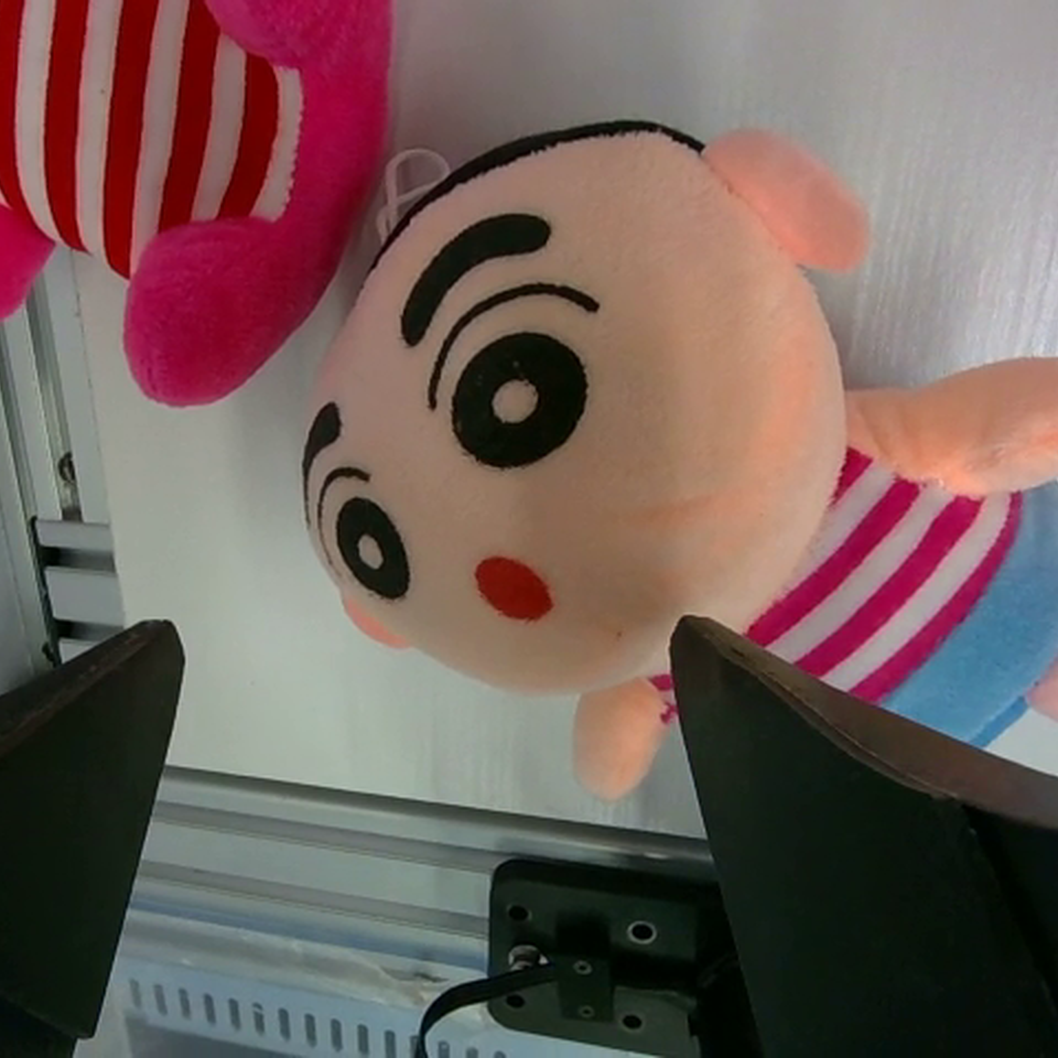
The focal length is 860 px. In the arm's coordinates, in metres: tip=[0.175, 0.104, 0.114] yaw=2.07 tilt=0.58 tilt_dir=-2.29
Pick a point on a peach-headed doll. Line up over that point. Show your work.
Peach-headed doll: at (583, 419)
Going straight down, the gripper lands at: (437, 614)
Gap right in the image: about 0.026 m
Gap up in the image: about 0.038 m
Image right, in the arm's axes = (cos(yaw), sin(yaw)) = (cos(2.07), sin(2.07)) = (-0.479, 0.878)
Image up, in the arm's axes = (-sin(yaw), cos(yaw)) = (-0.878, -0.479)
Move = gap right * image right + gap up * image up = 0.026 * (-0.479, 0.878) + 0.038 * (-0.878, -0.479) = (-0.046, 0.005) m
Target = tip + move = (0.175, 0.104) + (-0.046, 0.005) = (0.129, 0.109) m
Distance to move = sqrt((-0.046)^2 + 0.005^2) = 0.046 m
Lined up before moving (within 0.02 m)? 0.046 >= 0.02, so no
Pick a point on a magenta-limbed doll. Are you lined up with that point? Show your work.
Magenta-limbed doll: at (142, 133)
Going straight down, the gripper lands at: (437, 614)
Gap right in the image: about -0.066 m
Gap up in the image: about 0.087 m
Image right, in the arm's axes = (cos(yaw), sin(yaw)) = (cos(2.07), sin(2.07)) = (-0.479, 0.878)
Image up, in the arm's axes = (-sin(yaw), cos(yaw)) = (-0.878, -0.479)
Move = gap right * image right + gap up * image up = -0.066 * (-0.479, 0.878) + 0.087 * (-0.878, -0.479) = (-0.045, -0.100) m
Target = tip + move = (0.175, 0.104) + (-0.045, -0.100) = (0.130, 0.004) m
Distance to move = sqrt((-0.045)^2 + (-0.100)^2) = 0.110 m
Lined up (within 0.02 m)? 0.110 >= 0.02, so no
